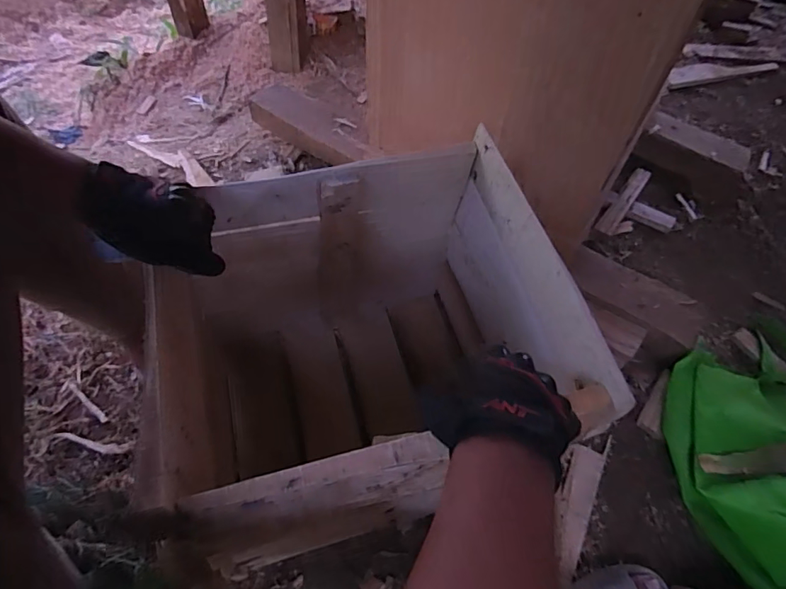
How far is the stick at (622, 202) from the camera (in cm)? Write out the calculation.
Opposite edges: (643, 168), (602, 233)
Real size: about 17.3 cm
Apparent size = sqrt((643 - 602)^2 + (233 - 168)^2) = 77 px
Focal length: about 490 px
Distance = focal length * real size / apparent size = 490 * 17.3 / 77 = 110.1 cm
